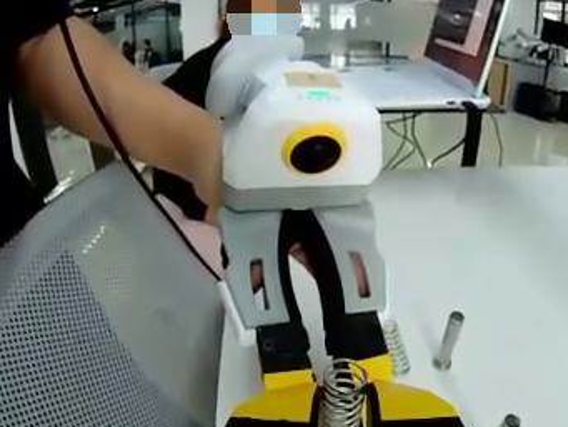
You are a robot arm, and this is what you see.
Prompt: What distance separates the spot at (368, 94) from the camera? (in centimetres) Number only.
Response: 53.0

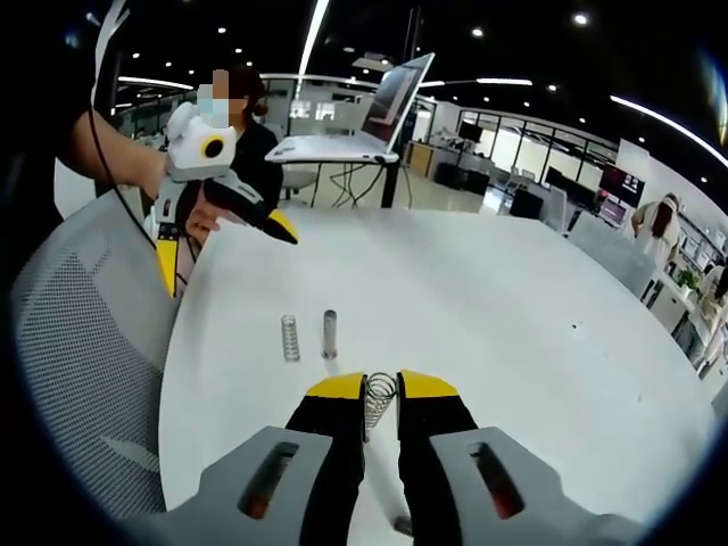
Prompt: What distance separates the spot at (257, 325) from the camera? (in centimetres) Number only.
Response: 24.6

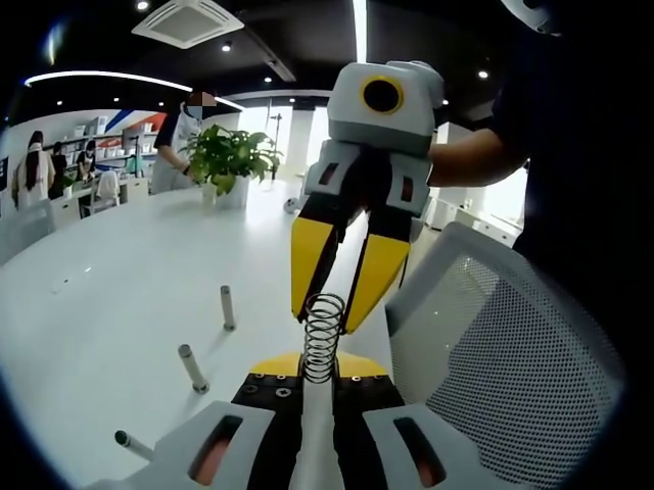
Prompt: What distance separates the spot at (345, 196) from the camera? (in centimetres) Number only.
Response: 12.2

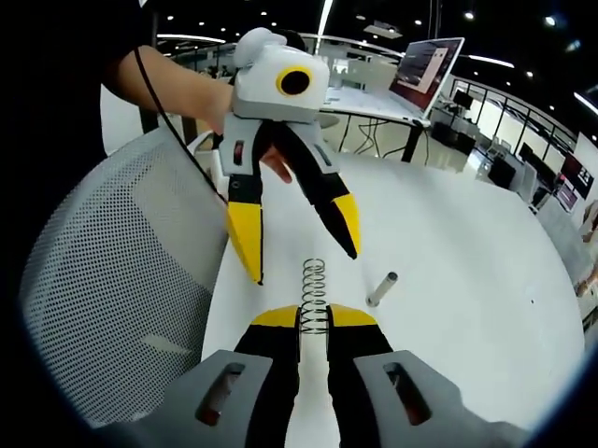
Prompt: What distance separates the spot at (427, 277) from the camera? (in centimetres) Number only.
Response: 24.1

